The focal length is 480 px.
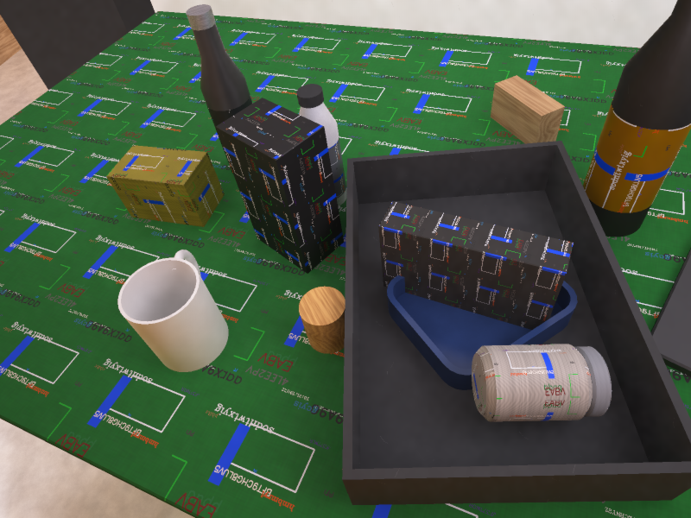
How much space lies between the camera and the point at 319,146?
0.488 m

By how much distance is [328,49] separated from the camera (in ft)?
3.119

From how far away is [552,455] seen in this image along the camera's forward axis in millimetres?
417

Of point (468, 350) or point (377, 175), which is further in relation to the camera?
point (377, 175)

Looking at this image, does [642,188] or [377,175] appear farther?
[377,175]

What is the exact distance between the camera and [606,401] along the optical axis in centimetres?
38.0

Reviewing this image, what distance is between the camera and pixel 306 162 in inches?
19.10

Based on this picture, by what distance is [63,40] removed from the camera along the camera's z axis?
1.841 metres

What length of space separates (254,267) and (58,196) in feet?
1.229

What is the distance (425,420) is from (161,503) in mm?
1042

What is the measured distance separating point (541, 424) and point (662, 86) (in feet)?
1.059

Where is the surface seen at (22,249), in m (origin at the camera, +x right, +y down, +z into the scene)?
(-0.455, -0.014, 0.673)

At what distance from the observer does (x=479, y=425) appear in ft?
1.447

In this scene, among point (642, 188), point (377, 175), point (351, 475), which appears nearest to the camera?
point (351, 475)

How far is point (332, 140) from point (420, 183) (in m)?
0.129

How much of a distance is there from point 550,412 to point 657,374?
91mm

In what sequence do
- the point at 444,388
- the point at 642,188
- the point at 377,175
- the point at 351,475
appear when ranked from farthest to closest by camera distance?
the point at 377,175
the point at 642,188
the point at 444,388
the point at 351,475

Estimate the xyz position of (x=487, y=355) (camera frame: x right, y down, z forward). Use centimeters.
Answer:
(11.7, 8.0, 39.6)

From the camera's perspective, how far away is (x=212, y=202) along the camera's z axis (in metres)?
0.669

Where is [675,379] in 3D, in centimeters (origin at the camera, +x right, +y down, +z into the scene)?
(31.1, 11.3, 45.1)

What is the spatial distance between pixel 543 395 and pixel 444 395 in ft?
0.354

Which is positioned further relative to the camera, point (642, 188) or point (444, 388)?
point (642, 188)

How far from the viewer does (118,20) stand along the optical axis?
65.10 inches
